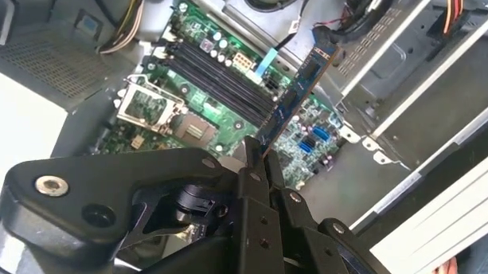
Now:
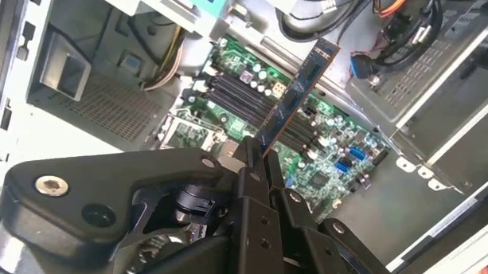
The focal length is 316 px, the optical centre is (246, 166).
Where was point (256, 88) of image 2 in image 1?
[216, 57]
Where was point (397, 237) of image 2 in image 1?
[349, 216]
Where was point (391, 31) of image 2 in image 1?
[353, 3]
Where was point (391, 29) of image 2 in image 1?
[353, 0]
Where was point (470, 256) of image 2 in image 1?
[435, 248]
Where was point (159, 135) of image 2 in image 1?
[115, 101]
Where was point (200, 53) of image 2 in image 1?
[159, 18]
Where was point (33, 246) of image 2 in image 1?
on the gripper
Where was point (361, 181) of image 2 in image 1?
[325, 162]
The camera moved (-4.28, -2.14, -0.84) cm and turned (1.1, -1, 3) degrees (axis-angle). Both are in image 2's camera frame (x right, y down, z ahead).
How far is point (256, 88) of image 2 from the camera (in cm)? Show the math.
Same point in image 1: (216, 57)
Lens distortion: small
Corrected for the turn = (216, 57) rotated by (-1.1, 1, -3) degrees = (216, 65)
Shift in x = 216 - 256 = -40 px
Pixels from centre = 216 - 246 = -30 px
Depth = (focal length * move right - pixels from centre * move ahead) / shift = (316 * (-4.28) - (-30) * (-0.84)) / (-40) = (-1352.48 - 25.2) / (-40) = -1377.68 / (-40) = 34.4 cm
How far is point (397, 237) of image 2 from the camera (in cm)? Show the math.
Same point in image 1: (349, 216)
Lens distortion: small
Corrected for the turn = (349, 216) rotated by (-1.1, 1, -3) degrees = (358, 217)
Shift in x = 358 - 397 = -39 px
Pixels from centre = 358 - 246 = 112 px
Depth = (focal length * move right - pixels from centre * move ahead) / shift = (316 * (-4.28) - 112 * (-0.84)) / (-39) = (-1352.48 - (-94.08)) / (-39) = -1258.4 / (-39) = 32.3 cm
